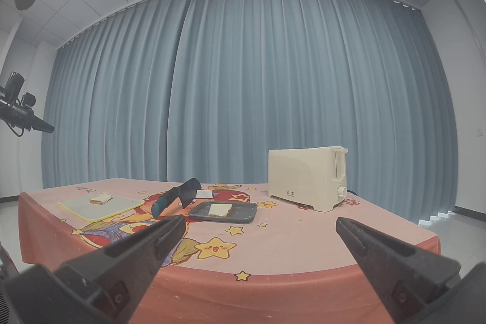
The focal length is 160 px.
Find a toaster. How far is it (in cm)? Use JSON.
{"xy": [309, 177], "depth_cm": 39.7}
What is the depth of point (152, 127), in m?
1.268
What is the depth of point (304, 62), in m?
1.300
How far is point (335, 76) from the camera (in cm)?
128.2
